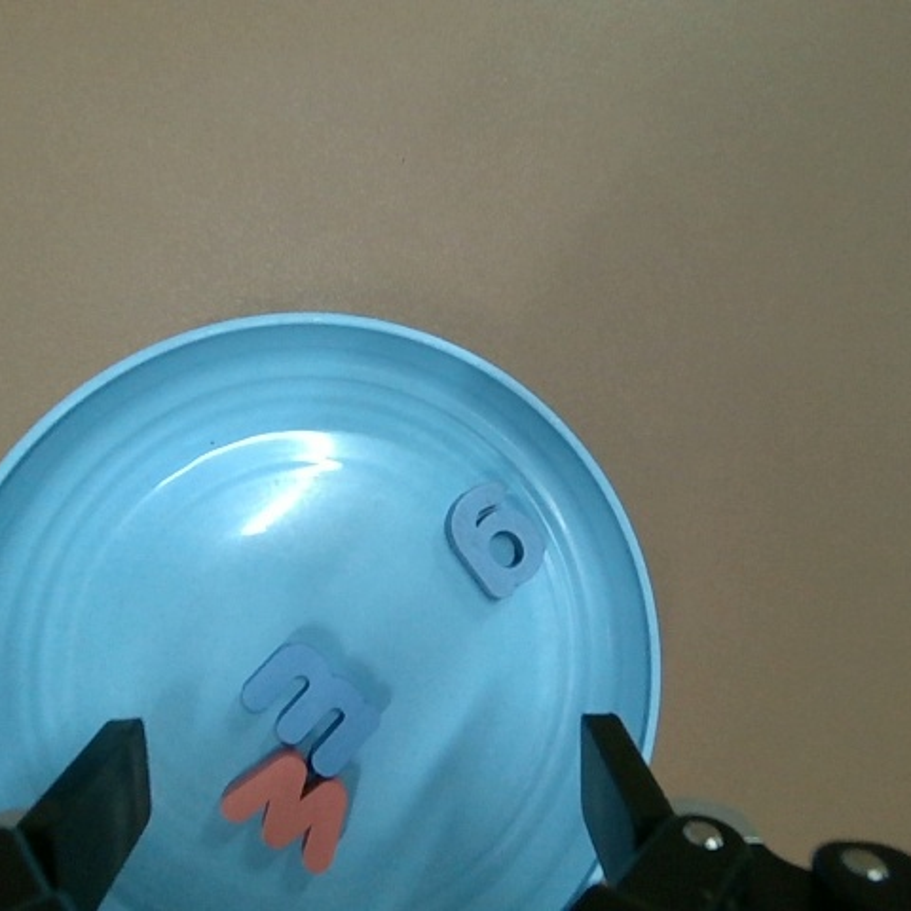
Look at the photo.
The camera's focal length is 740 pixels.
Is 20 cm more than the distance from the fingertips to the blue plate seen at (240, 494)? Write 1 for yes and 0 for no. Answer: 1
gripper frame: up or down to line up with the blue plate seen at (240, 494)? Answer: up
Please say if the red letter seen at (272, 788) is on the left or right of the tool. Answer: left
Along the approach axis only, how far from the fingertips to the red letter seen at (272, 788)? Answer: 3.8 cm
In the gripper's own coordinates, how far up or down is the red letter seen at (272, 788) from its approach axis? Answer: down by 3.8 cm
